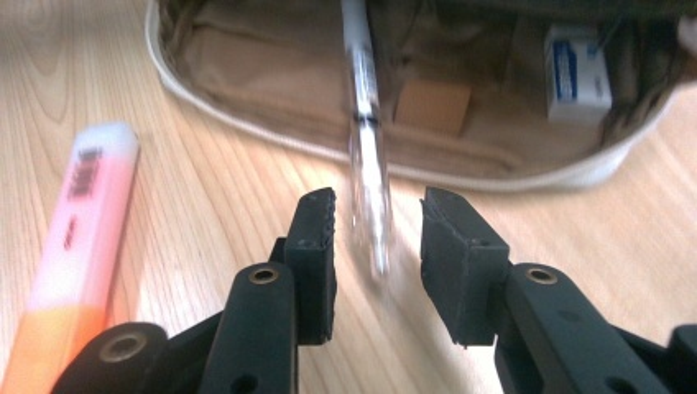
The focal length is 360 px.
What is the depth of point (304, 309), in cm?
7.6
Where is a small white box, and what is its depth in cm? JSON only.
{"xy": [577, 73], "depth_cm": 13.5}
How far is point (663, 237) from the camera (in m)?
0.12
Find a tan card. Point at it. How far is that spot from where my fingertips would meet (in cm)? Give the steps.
Where the fingertips would meet: at (376, 217), depth ≈ 11.2 cm
Tan card: at (431, 104), depth ≈ 14.3 cm
Ahead = object depth - fingertip depth = 14.3 - 11.2 = 3.1 cm
Right of the fingertips ≈ 2.5 cm
Down from the fingertips ≈ -4.3 cm
Distance = √(ahead² + right² + down²) = √(3.1² + 2.5² + (-4.3)²) = 5.9 cm
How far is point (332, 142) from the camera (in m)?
0.15
